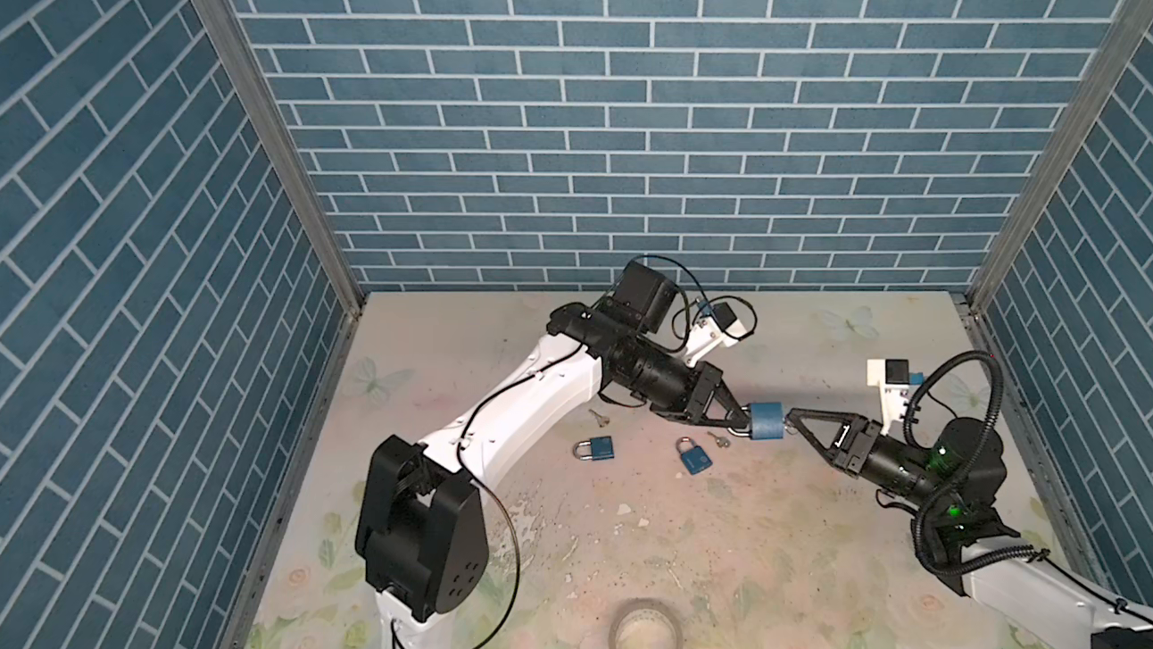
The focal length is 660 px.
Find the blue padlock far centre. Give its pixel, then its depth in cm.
(696, 460), 100.1 cm
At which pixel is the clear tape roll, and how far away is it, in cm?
(646, 637), 84.8 cm
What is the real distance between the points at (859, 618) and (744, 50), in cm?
78.3
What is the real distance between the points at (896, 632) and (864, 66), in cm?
77.3
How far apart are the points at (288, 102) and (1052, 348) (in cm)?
124.6
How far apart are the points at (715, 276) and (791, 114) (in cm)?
34.4
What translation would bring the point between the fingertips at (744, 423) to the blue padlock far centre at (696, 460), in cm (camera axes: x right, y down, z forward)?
-4.0, 7.8, 21.6
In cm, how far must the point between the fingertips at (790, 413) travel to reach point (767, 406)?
2.9
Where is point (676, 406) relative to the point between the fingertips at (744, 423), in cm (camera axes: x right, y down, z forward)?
-8.4, -2.5, -5.7
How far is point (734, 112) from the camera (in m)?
0.983
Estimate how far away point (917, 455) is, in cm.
72.5
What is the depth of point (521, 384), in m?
0.576
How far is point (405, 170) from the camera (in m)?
1.063
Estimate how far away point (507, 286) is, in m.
1.262
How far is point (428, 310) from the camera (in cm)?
123.5
